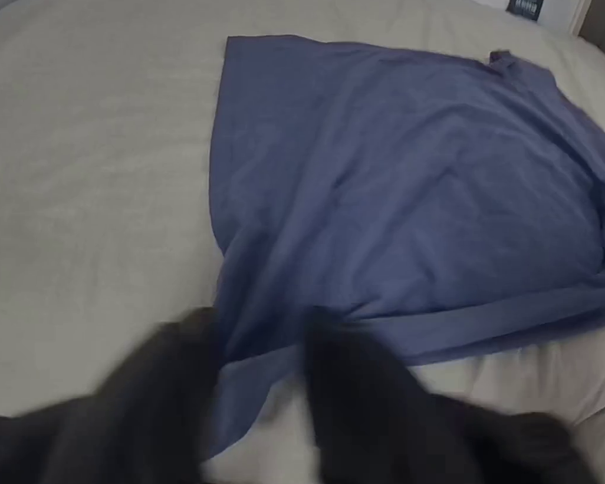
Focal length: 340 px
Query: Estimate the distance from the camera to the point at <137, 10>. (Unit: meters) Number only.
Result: 0.452
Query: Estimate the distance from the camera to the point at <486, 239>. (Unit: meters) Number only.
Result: 0.270
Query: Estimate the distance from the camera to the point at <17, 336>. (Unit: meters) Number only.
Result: 0.178
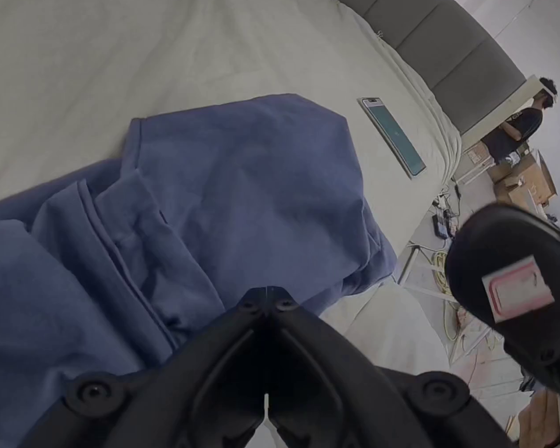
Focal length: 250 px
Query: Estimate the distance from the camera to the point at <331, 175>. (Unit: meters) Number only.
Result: 0.182
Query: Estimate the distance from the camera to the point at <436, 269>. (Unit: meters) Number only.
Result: 1.206
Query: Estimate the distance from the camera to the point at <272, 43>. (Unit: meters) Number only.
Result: 0.311
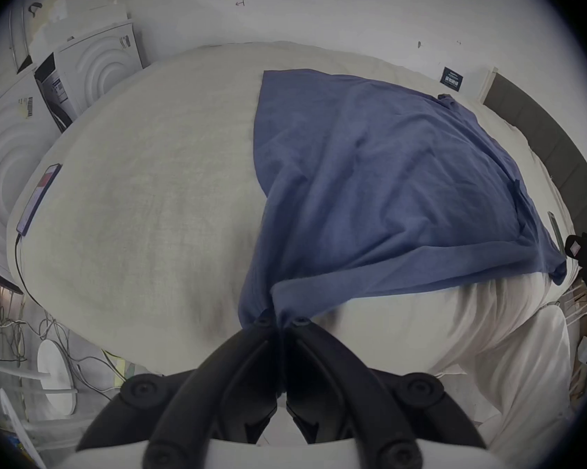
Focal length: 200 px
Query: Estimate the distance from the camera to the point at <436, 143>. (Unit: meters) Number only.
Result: 0.223
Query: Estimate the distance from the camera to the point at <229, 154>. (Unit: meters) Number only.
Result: 0.183
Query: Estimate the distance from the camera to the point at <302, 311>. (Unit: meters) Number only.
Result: 0.110
